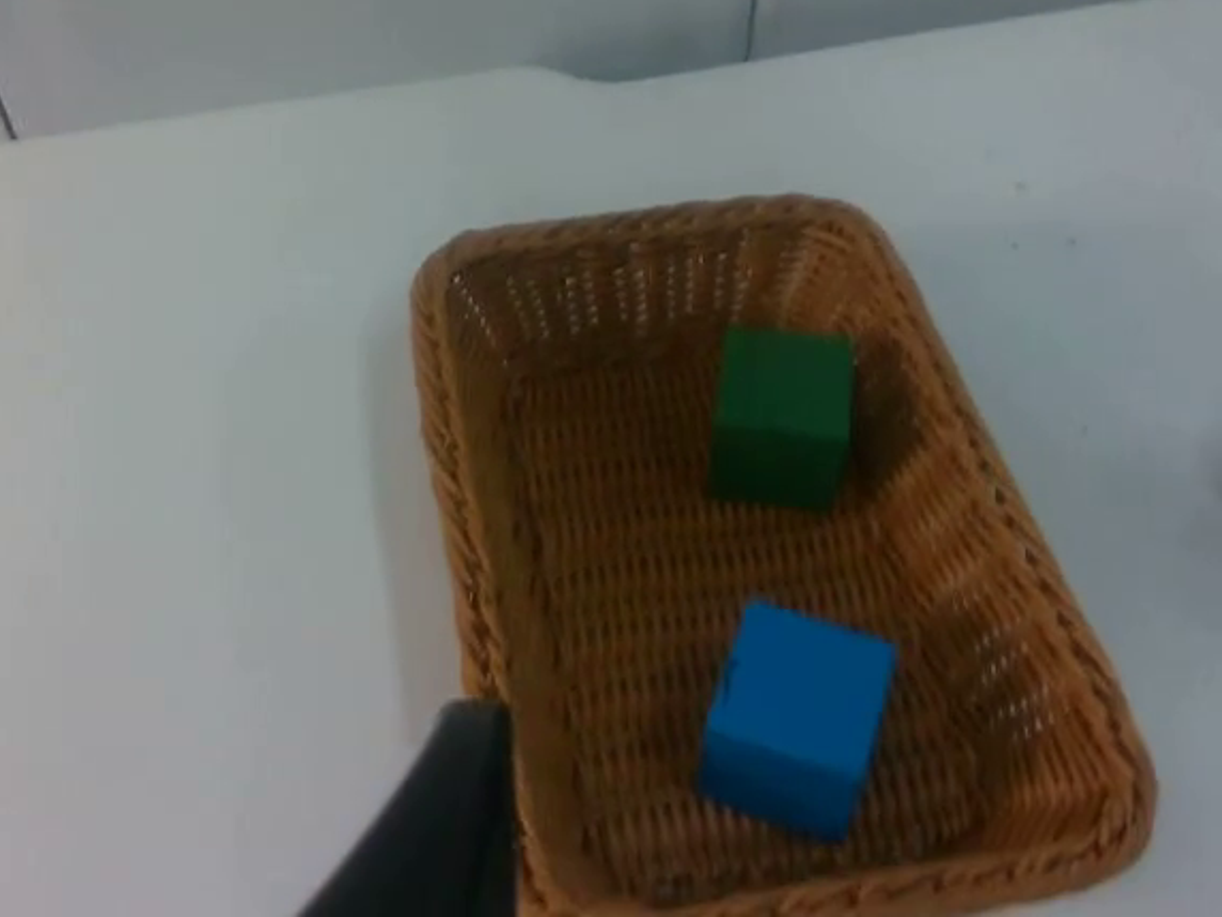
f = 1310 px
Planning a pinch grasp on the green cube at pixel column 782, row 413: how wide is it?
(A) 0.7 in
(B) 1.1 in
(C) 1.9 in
(C)
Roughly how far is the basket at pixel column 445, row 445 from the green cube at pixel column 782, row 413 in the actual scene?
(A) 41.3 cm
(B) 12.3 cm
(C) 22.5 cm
(B)
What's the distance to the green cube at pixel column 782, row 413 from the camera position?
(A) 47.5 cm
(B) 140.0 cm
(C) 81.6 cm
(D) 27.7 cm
(A)
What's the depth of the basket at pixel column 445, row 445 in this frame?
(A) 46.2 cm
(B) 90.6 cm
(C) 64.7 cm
(A)
